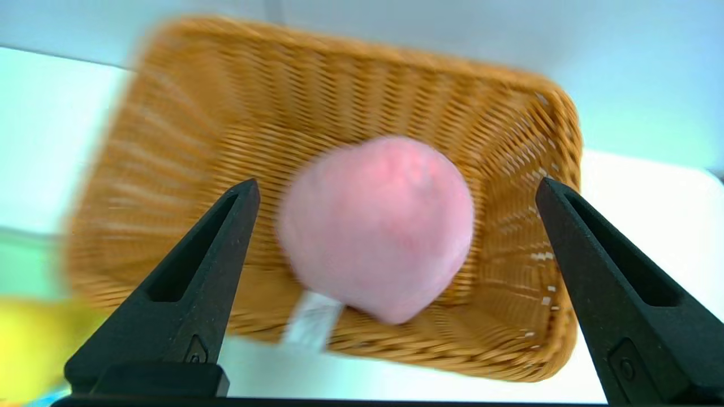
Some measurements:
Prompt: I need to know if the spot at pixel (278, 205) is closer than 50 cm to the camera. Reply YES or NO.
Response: YES

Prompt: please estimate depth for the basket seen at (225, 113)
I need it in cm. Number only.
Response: 30.7

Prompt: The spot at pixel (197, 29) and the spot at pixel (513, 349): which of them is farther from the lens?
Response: spot at pixel (197, 29)

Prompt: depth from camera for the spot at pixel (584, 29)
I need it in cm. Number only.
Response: 21.4

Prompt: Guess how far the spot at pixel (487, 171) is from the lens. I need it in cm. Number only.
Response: 30.4

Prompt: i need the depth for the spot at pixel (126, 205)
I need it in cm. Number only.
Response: 22.9

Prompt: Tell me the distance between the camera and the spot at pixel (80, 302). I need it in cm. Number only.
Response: 19.3

